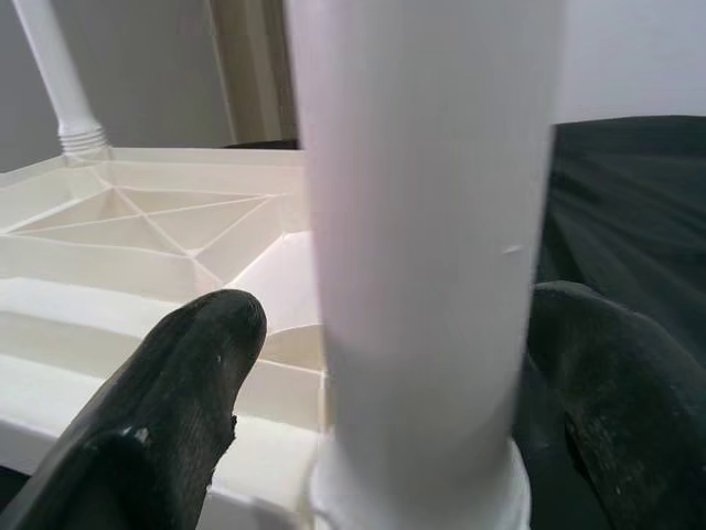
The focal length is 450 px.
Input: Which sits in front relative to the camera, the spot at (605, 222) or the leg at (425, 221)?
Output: leg at (425, 221)
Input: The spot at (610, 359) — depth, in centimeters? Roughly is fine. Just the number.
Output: 7
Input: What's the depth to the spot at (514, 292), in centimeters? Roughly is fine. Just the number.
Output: 6
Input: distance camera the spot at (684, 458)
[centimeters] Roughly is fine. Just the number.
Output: 6
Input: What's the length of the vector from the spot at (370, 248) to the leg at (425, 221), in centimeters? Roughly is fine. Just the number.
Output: 1
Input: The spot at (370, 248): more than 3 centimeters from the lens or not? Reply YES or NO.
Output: YES
